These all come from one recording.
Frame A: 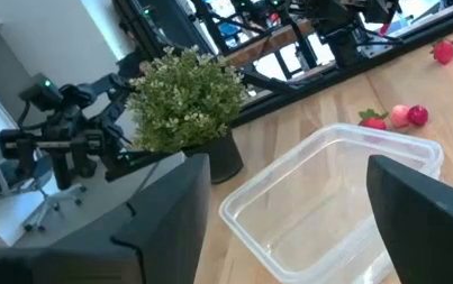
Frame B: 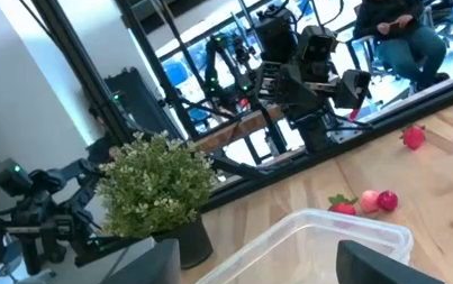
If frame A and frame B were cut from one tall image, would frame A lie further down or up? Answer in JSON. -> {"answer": "down"}
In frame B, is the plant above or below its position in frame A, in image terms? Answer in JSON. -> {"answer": "below"}
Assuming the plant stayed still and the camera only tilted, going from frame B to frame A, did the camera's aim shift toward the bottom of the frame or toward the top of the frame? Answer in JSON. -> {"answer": "toward the bottom of the frame"}
